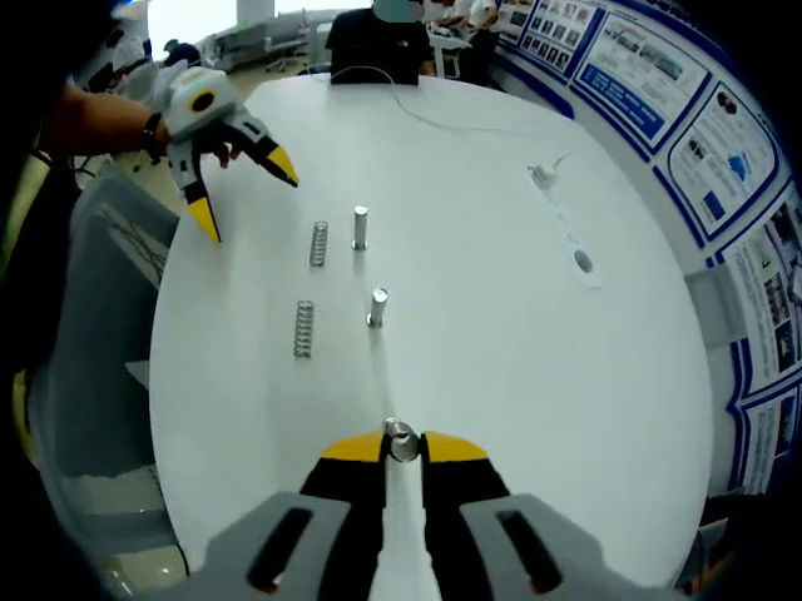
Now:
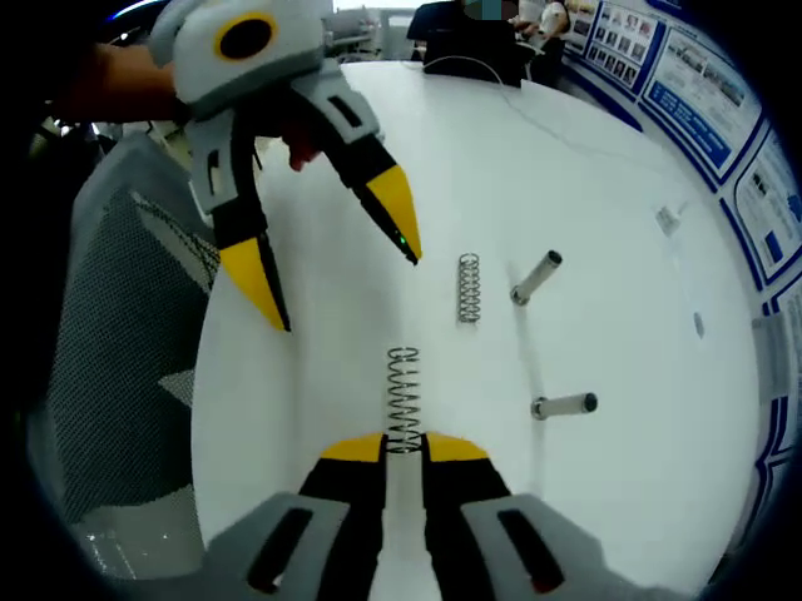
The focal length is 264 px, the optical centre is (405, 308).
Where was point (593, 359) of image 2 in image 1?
[428, 286]
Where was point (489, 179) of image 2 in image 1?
[352, 168]
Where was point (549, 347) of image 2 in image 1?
[383, 278]
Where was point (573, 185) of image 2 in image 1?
[433, 161]
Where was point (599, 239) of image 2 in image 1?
[449, 198]
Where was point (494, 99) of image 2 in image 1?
[385, 98]
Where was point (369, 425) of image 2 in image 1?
[254, 337]
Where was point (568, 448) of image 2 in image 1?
[408, 354]
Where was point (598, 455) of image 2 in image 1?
[444, 363]
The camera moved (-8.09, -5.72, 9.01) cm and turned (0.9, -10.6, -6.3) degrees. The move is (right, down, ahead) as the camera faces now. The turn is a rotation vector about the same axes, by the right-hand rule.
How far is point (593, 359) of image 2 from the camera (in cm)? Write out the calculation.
In image 1: (428, 286)
Lens distortion: too large to triangulate
Depth by eye ≈ 17.9 cm
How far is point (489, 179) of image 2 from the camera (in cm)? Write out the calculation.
In image 1: (352, 168)
Lens distortion: too large to triangulate
Depth by eye ≈ 25.1 cm
